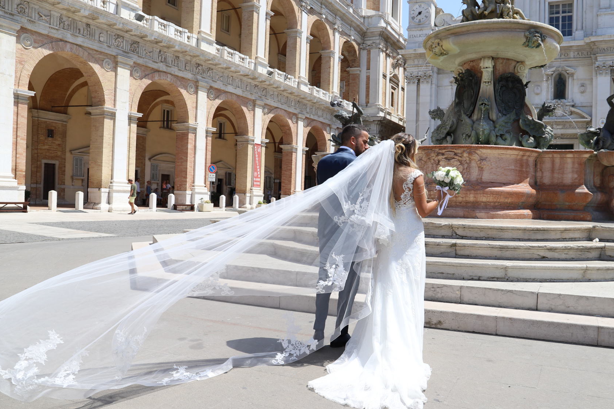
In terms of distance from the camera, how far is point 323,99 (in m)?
38.2

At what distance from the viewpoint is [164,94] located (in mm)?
32704

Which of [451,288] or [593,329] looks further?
[451,288]

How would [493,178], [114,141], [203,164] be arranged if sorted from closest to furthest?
[493,178], [114,141], [203,164]

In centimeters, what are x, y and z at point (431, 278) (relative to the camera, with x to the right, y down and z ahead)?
(145, 86, 584)

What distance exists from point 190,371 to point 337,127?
3818 centimetres

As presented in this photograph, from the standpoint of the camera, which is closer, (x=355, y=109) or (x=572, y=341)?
(x=572, y=341)

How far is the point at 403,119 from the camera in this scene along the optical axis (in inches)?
2052

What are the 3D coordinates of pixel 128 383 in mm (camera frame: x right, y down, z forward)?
(-1171, 1181, 3362)

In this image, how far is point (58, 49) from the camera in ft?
67.7

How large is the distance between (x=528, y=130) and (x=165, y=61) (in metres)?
20.4

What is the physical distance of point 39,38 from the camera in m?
20.0

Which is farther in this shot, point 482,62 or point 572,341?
point 482,62

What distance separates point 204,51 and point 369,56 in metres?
21.2

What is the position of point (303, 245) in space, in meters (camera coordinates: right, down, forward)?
(-0.03, 0.34, 4.22)

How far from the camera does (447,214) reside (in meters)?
8.25

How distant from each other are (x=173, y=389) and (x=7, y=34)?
19679 mm

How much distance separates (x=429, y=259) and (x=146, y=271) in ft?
11.1

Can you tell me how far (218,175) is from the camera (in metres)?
39.0

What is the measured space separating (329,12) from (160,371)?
127ft

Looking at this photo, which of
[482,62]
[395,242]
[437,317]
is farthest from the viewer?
[482,62]

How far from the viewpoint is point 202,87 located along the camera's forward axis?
27.9 m

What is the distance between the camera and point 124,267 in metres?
3.73
